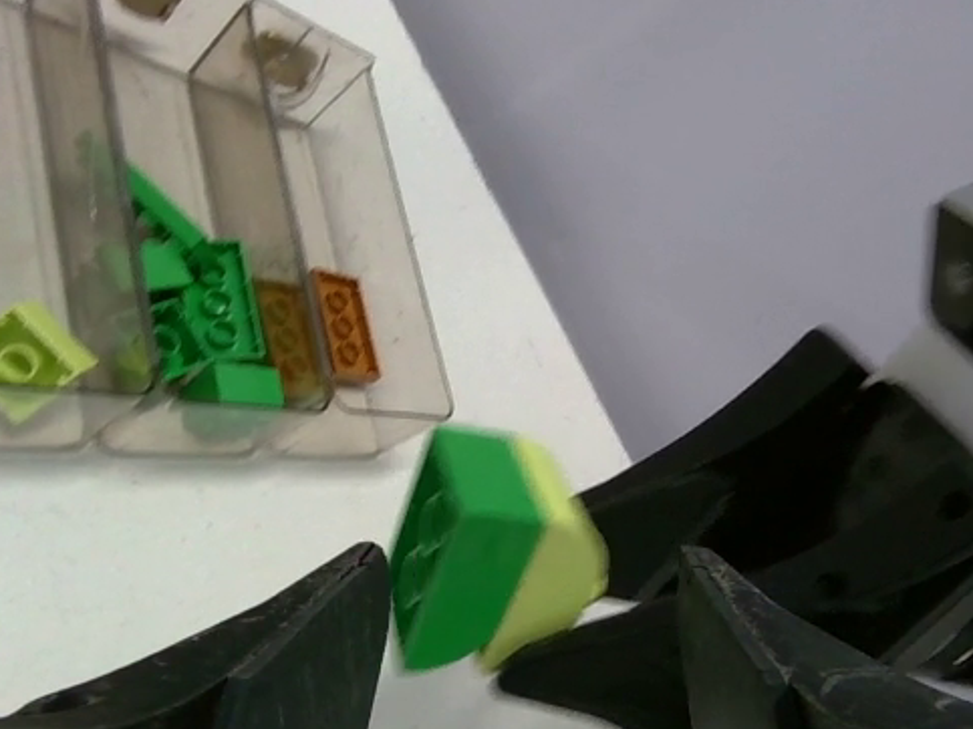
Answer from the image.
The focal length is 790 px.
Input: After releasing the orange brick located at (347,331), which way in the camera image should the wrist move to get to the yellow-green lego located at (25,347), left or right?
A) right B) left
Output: B) left
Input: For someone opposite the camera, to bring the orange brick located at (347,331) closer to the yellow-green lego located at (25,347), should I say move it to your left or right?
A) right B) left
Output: A) right
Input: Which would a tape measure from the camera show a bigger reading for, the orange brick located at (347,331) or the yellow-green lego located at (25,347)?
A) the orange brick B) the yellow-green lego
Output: A) the orange brick
